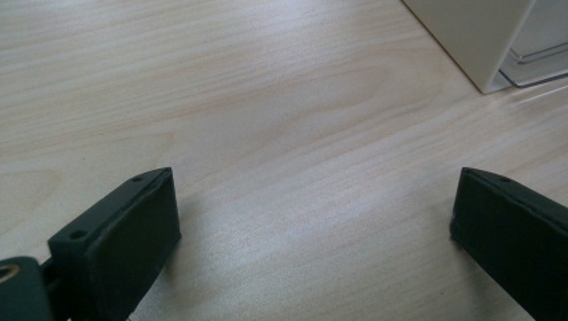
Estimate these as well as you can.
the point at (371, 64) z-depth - 17.1 centimeters
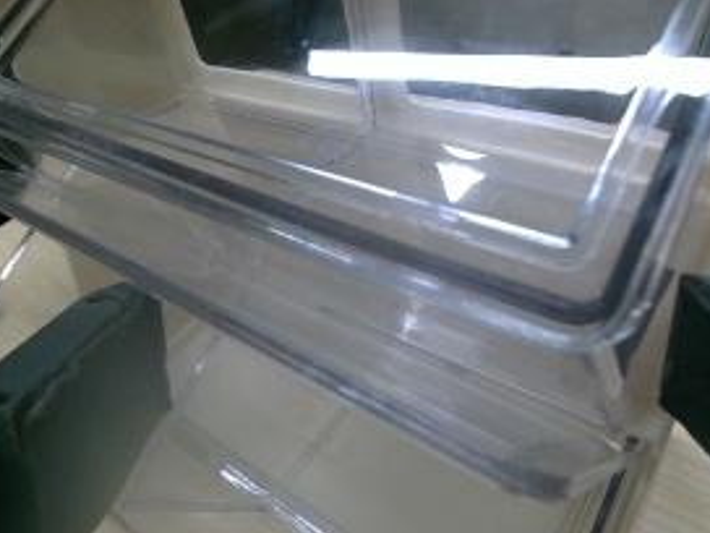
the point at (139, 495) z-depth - 27.5 centimeters
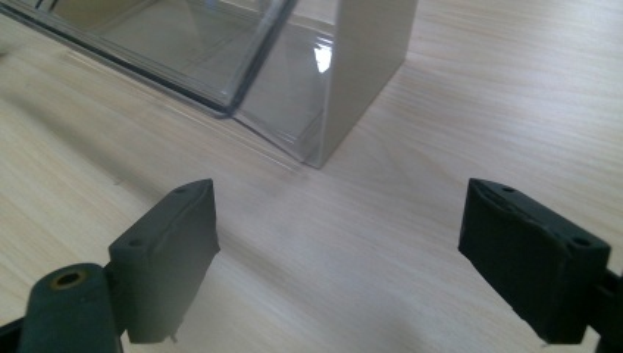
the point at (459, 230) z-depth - 16.4 centimeters
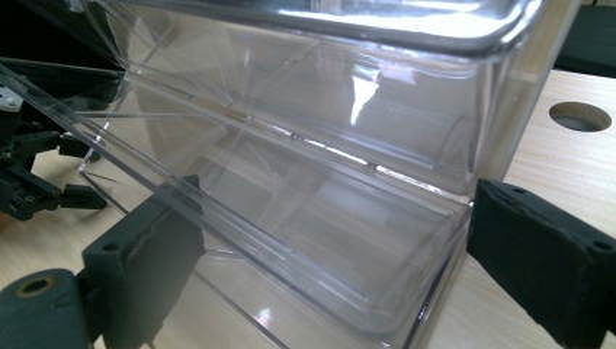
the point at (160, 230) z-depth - 7.1 centimeters
